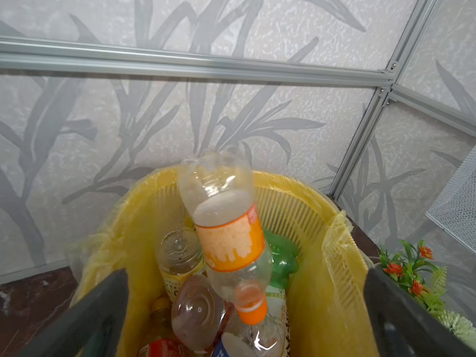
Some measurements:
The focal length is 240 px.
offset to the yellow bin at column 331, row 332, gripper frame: Right: 0.09 m; down: 0.20 m; forward: 0.09 m
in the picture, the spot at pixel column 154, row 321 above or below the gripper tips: Below
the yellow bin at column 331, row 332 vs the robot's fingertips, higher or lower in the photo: Lower
